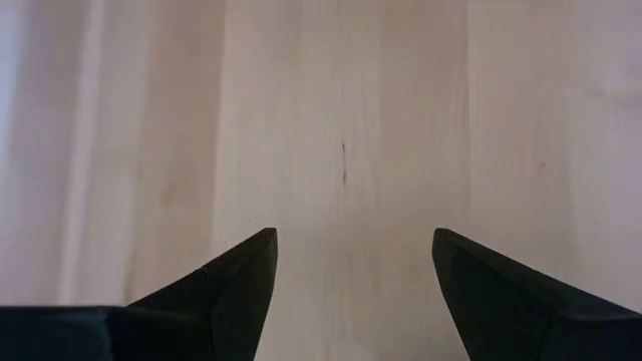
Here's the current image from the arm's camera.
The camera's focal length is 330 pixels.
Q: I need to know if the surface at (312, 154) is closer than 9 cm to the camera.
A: no
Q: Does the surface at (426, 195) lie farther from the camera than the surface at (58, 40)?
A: no
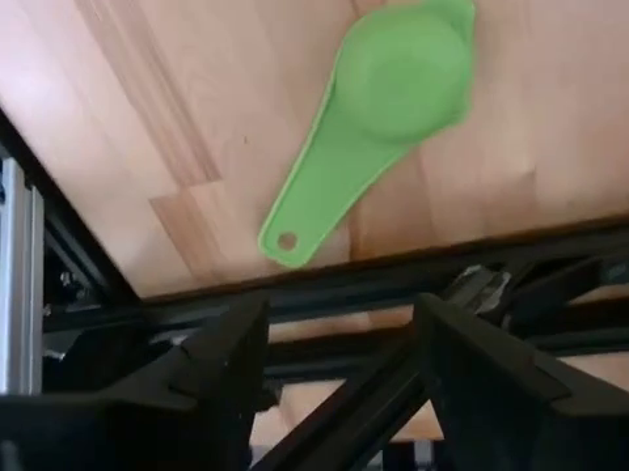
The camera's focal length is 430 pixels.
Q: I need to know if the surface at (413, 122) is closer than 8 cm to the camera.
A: no
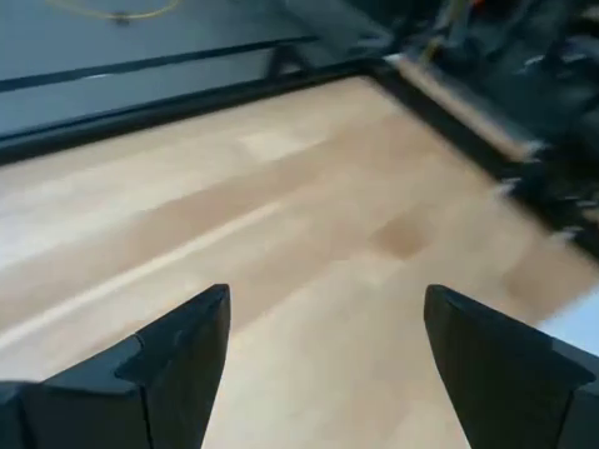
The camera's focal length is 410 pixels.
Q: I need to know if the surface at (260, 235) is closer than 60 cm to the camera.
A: yes
